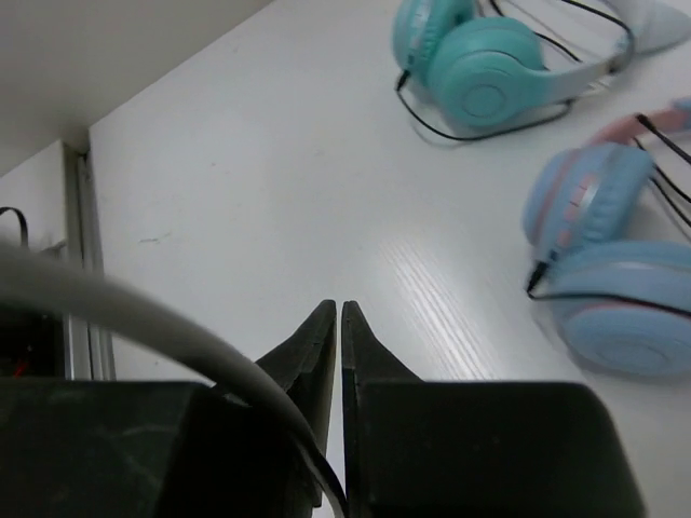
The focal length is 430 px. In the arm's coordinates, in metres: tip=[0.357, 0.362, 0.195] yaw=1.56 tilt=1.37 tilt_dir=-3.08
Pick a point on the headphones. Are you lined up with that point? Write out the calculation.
Headphones: pixel (618, 296)
Going straight down, the gripper lands at: (428, 393)
Gap right in the picture ≈ 0.112 m
Gap up in the picture ≈ 0.030 m
Picture right, in the arm's axes = (cos(yaw), sin(yaw)) = (cos(1.56), sin(1.56)) = (0.011, 1.000)
Picture up, in the arm's axes = (-sin(yaw), cos(yaw)) = (-1.000, 0.011)
Move = gap right · picture right + gap up · picture up = 0.112 · (0.011, 1.000) + 0.030 · (-1.000, 0.011) = (-0.029, 0.112) m
Target = tip + move = (0.357, 0.362) + (-0.029, 0.112) = (0.328, 0.474) m
Distance to move = √((-0.029)² + 0.112²) = 0.116 m
Lined up (within 0.02 m)? 0.116 ≥ 0.02, so no
